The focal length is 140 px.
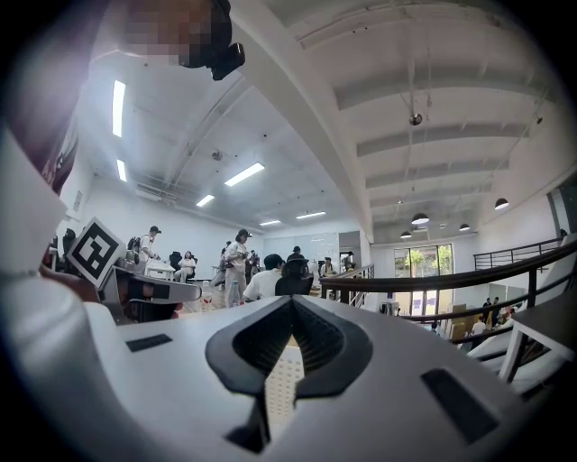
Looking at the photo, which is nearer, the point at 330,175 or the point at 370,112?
the point at 330,175

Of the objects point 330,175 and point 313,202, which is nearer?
point 330,175

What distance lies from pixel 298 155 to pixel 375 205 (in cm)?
350.8

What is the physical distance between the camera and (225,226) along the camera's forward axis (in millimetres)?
6406

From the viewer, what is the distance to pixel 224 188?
464.4 cm

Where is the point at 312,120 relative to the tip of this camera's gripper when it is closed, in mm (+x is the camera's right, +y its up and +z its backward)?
(152, 895, -766)

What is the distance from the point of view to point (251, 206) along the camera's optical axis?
623.3 centimetres

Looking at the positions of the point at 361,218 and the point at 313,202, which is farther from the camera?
the point at 313,202

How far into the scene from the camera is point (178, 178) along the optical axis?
3576 mm

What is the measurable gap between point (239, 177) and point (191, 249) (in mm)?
4615

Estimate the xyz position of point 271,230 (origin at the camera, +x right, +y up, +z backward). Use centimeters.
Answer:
(-111.9, 3.7, -709.5)

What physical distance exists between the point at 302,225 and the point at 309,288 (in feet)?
17.129

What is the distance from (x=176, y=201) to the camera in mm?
4654

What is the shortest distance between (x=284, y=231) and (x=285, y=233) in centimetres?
11.7

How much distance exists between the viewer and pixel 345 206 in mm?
5461

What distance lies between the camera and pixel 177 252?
185.96 inches

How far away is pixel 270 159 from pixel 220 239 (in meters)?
4.682

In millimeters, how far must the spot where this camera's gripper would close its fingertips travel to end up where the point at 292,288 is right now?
1080

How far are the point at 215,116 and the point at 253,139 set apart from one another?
934 millimetres

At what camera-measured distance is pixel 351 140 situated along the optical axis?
8.462 feet

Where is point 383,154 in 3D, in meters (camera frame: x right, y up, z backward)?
(2.249, 1.908, -2.800)

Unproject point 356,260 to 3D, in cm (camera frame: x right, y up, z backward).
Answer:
(236.6, -108.7, -481.9)

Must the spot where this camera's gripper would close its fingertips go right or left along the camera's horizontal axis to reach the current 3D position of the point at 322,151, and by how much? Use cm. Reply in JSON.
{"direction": "right", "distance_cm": 28.2}

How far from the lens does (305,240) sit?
600.4 cm

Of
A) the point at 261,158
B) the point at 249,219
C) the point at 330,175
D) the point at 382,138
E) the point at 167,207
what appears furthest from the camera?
the point at 249,219

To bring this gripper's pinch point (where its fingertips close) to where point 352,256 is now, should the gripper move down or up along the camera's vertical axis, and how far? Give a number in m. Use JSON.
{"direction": "down", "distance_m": 0.910}

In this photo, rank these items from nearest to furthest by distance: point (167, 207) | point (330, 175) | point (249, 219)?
point (330, 175) → point (167, 207) → point (249, 219)
